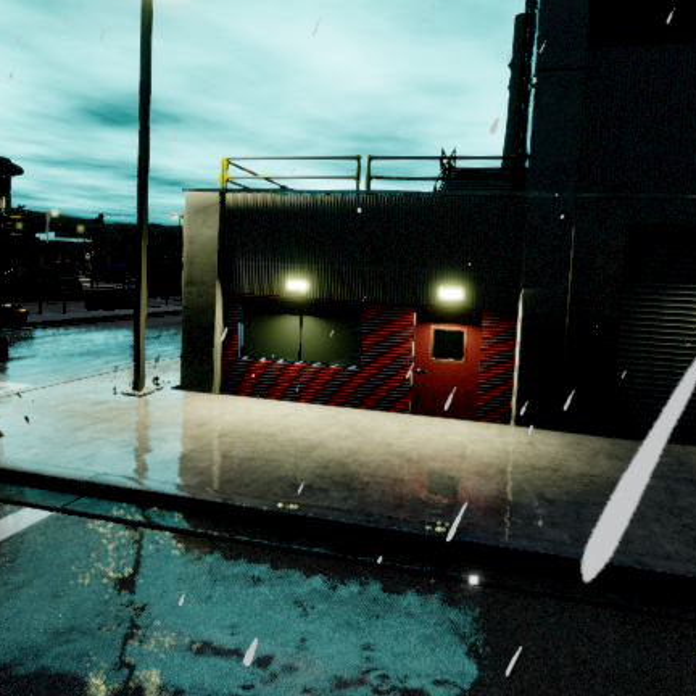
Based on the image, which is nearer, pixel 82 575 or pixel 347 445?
pixel 82 575

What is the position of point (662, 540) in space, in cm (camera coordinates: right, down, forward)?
(386, 233, 622)

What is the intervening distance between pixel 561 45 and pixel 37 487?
12001 millimetres

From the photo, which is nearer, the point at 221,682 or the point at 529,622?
the point at 221,682

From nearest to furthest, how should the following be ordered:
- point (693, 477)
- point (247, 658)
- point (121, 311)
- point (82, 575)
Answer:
point (247, 658), point (82, 575), point (693, 477), point (121, 311)

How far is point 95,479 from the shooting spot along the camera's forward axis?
299 inches

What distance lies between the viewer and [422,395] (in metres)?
11.8

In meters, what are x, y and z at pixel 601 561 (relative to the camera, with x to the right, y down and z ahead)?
(0.24, 0.20, 0.48)

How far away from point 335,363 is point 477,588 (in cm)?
718

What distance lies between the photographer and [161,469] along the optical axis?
8080 millimetres

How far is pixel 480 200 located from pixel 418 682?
898 cm

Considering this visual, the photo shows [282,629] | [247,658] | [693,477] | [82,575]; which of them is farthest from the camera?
[693,477]

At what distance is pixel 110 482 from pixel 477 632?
17.1 ft

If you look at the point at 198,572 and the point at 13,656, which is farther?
the point at 198,572

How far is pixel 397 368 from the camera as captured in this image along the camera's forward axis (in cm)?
1174

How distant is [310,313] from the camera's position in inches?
485

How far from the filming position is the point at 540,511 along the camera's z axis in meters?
6.94

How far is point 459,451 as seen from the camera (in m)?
9.23

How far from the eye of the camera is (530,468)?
8527mm

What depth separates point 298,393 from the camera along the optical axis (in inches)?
493

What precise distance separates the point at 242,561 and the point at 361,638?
182 centimetres

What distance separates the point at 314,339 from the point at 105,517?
6296 millimetres

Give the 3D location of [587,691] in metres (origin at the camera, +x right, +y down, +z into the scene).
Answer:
(1.97, 2.79, 4.30)
